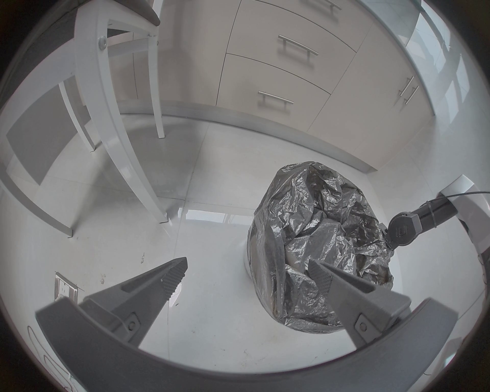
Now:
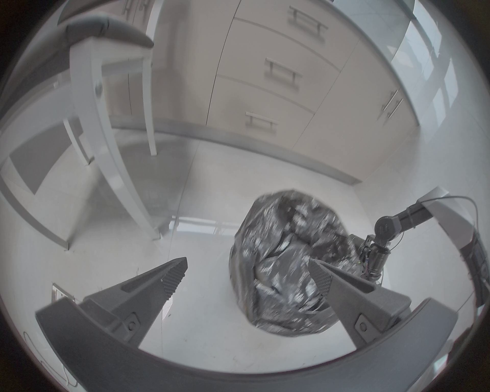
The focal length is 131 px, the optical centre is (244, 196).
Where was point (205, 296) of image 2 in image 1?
[216, 284]
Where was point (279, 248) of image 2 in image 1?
[309, 226]
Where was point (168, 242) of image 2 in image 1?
[176, 228]
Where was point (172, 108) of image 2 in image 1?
[180, 89]
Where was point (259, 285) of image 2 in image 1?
[290, 269]
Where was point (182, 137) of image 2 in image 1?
[191, 120]
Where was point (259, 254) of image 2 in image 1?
[289, 231]
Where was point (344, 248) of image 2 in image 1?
[371, 231]
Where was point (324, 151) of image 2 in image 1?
[340, 135]
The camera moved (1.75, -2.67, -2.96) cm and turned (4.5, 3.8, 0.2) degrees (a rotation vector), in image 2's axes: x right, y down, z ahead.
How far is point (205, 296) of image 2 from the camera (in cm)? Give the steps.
In image 1: (216, 284)
Lens distortion: too large to triangulate
Estimated depth: about 28.8 cm
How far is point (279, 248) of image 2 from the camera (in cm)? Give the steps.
In image 1: (309, 226)
Lens distortion: too large to triangulate
Estimated depth: about 16.3 cm
